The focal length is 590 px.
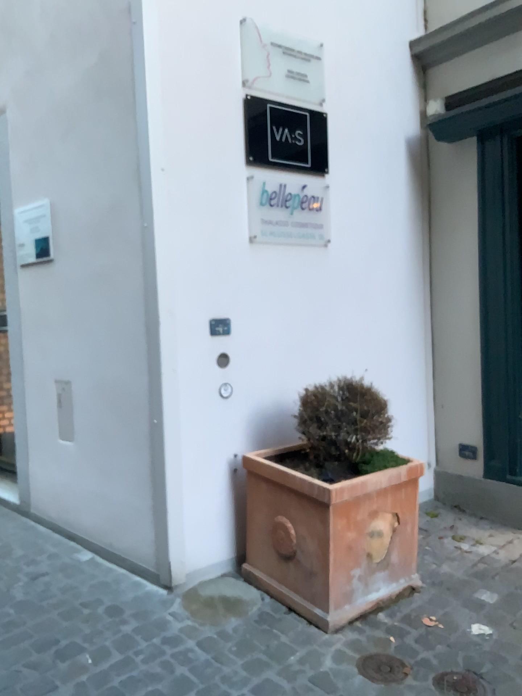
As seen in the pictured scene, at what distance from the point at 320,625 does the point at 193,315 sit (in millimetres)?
1330

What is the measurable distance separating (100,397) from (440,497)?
2.10 m

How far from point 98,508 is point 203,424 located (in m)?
0.75

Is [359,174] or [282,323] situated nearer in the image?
[282,323]

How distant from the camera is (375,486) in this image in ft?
7.54

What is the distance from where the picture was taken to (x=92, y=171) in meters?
2.71

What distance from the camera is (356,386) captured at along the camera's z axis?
2441mm

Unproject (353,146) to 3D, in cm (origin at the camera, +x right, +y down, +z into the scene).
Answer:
(50, -103, 312)

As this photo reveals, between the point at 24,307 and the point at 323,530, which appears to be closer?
the point at 323,530

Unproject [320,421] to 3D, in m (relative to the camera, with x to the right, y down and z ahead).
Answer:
(0.25, 0.33, 2.38)

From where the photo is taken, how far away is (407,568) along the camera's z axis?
8.13 ft

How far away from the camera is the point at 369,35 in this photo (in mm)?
3197

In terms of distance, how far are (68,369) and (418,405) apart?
2.04m

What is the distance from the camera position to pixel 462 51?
3225 mm

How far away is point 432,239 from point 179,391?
188 centimetres

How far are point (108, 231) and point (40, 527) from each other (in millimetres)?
1709

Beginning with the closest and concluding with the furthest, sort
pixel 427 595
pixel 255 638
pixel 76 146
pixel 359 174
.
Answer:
pixel 255 638 → pixel 427 595 → pixel 76 146 → pixel 359 174

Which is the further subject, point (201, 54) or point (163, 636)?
point (201, 54)

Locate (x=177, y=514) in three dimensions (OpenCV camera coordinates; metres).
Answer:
(-0.35, 0.74, 2.51)

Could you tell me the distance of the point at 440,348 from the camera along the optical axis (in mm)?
3504

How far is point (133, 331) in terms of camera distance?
2568 mm

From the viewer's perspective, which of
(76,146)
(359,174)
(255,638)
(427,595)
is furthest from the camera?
(359,174)

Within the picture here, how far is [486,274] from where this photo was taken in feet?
10.4
